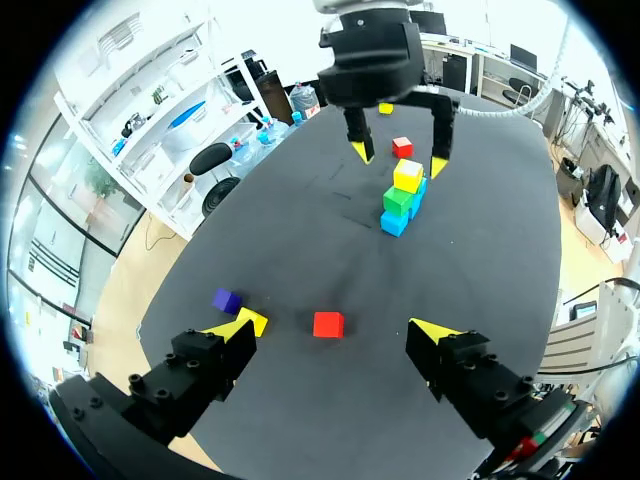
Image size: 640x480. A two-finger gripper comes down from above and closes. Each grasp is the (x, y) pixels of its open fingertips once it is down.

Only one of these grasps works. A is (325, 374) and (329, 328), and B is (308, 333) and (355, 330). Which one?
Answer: B

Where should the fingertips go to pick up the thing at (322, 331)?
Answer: [[311, 326], [352, 326]]

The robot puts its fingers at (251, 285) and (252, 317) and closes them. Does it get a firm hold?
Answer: No

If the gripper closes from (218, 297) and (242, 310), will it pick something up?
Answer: Yes

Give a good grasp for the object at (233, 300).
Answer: [[231, 318], [232, 288]]

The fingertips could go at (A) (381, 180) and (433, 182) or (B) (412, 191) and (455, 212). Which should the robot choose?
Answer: A

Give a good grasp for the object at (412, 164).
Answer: [[390, 176], [425, 192]]

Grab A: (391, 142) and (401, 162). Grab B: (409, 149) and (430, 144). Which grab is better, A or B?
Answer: A

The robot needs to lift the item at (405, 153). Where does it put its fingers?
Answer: [[385, 155], [417, 147]]

